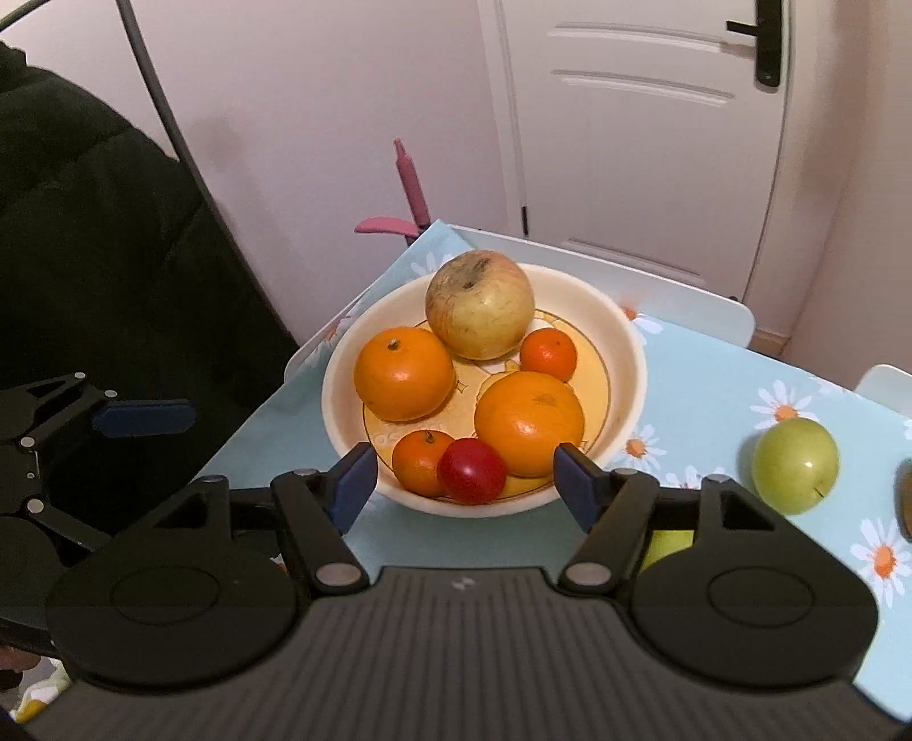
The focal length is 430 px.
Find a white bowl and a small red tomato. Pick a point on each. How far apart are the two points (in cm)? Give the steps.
White bowl: pixel (562, 294), depth ≈ 30.1 cm
Small red tomato: pixel (470, 469), depth ≈ 19.0 cm
Offset in the image plane ≈ 11.8 cm
Depth offset = 30.1 - 19.0 = 11.1 cm
Straight-line distance = sqrt(offset in the image plane^2 + depth offset^2) = sqrt(11.8^2 + 11.1^2) = 16.2 cm
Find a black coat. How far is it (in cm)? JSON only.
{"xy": [125, 284], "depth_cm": 35.0}
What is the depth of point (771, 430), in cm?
18.7
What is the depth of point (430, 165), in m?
1.000
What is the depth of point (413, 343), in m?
0.246
